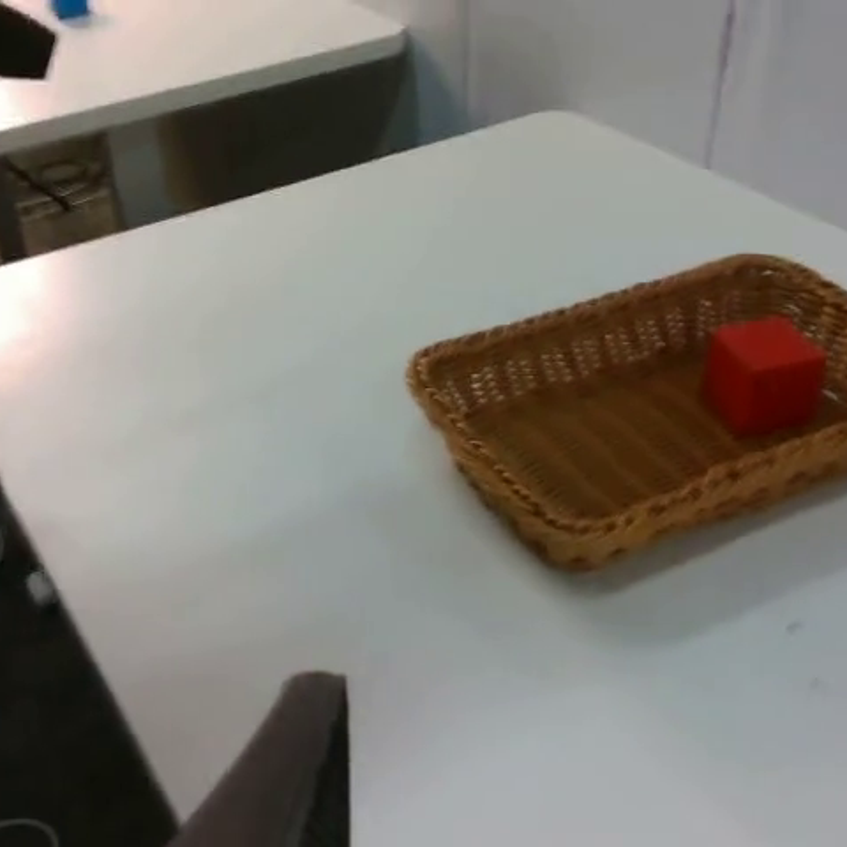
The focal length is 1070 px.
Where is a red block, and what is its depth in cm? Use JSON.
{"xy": [763, 378], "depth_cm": 64.5}
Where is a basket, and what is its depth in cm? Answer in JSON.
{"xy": [570, 415], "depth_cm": 70.2}
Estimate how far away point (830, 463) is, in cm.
63.4
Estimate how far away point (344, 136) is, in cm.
162.5
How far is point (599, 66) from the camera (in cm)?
112.1
